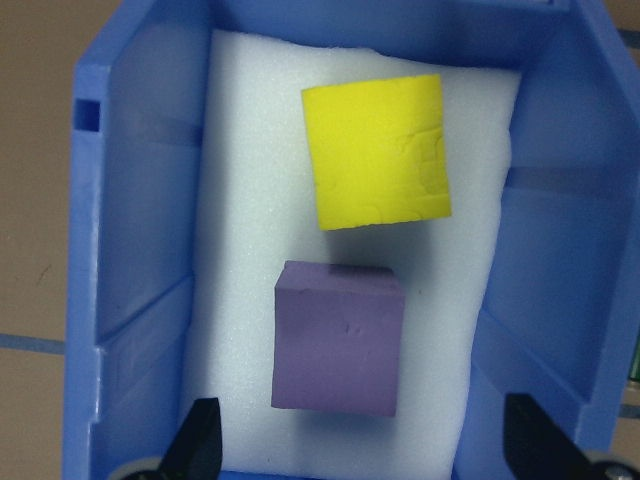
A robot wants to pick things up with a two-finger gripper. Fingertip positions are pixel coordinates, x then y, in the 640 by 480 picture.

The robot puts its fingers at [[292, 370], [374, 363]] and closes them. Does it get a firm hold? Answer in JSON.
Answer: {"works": false, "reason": "too_narrow"}

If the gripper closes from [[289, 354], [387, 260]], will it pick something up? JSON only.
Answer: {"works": false, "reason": "finger_hits_object"}

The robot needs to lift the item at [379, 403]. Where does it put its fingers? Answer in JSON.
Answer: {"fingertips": [[258, 326], [412, 334]]}

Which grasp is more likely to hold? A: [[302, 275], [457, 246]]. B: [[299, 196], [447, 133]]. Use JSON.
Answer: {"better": "B", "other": "misses"}

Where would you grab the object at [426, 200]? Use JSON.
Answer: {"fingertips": [[290, 164], [452, 148]]}

